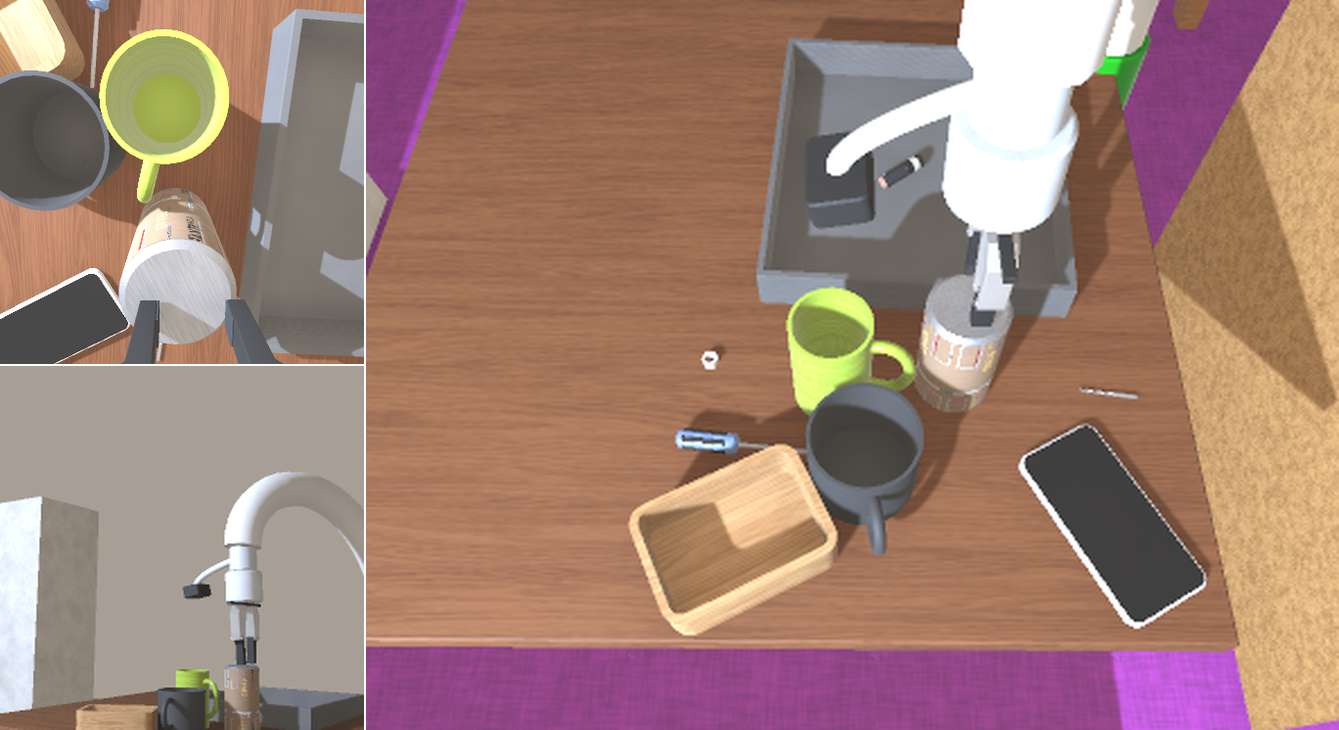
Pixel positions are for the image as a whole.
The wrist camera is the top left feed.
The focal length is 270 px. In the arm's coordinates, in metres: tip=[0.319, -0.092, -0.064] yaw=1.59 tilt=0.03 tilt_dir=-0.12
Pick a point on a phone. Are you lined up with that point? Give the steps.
Phone: at (53, 323)
Spot straight below the gripper: (191, 308)
Offset right in the image ≈ -0.133 m
Offset up in the image ≈ -0.102 m
Image right, in the arm's axes = (cos(yaw), sin(yaw)) = (cos(1.59), sin(1.59)) = (-0.019, 1.000)
Image up, in the arm's axes = (-sin(yaw), cos(yaw)) = (-1.000, -0.019)
Move = offset right × image right + offset up × image up = -0.133 × (-0.019, 1.000) + (-0.102) × (-1.000, -0.019) = (0.105, -0.131) m
Goal = tip + move = (0.319, -0.092) + (0.105, -0.131) = (0.424, -0.223) m
Length of the move = √(0.105² + (-0.131)²) = 0.168 m
Lined up (within 0.02 m)? 0.168 ≥ 0.02, so no
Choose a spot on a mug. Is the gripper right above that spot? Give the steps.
Mug: at (163, 100)
Spot straight below the gripper: (191, 308)
Offset right in the image ≈ -0.017 m
Offset up in the image ≈ 0.119 m
Image right, in the arm's axes = (cos(yaw), sin(yaw)) = (cos(1.59), sin(1.59)) = (-0.019, 1.000)
Image up, in the arm's axes = (-sin(yaw), cos(yaw)) = (-1.000, -0.019)
Move = offset right × image right + offset up × image up = -0.017 × (-0.019, 1.000) + 0.119 × (-1.000, -0.019) = (-0.119, -0.019) m
Goal = tip + move = (0.319, -0.092) + (-0.119, -0.019) = (0.200, -0.111) m
Length of the move = √((-0.119)² + (-0.019)²) = 0.121 m
Lined up (within 0.02 m)? 0.121 ≥ 0.02, so no
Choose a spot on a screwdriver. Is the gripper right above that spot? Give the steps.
Screwdriver: at (98, 6)
Spot straight below the gripper: (191, 308)
Offset right in the image ≈ -0.068 m
Offset up in the image ≈ 0.190 m
Image right, in the arm's axes = (cos(yaw), sin(yaw)) = (cos(1.59), sin(1.59)) = (-0.019, 1.000)
Image up, in the arm's axes = (-sin(yaw), cos(yaw)) = (-1.000, -0.019)
Move = offset right × image right + offset up × image up = -0.068 × (-0.019, 1.000) + 0.190 × (-1.000, -0.019) = (-0.189, -0.072) m
Goal = tip + move = (0.319, -0.092) + (-0.189, -0.072) = (0.130, -0.164) m
Length of the move = √((-0.189)² + (-0.072)²) = 0.202 m
Lined up (within 0.02 m)? 0.202 ≥ 0.02, so no
